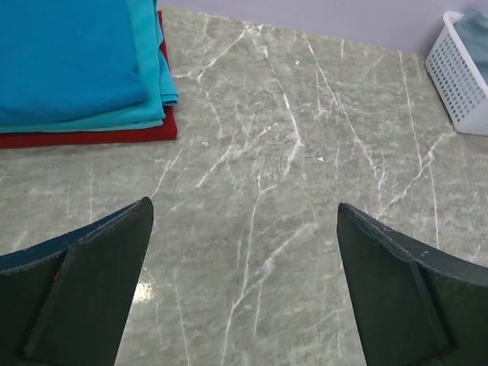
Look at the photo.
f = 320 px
State whether the cloth at pixel column 48, row 82 appears left or right of the gripper. Left.
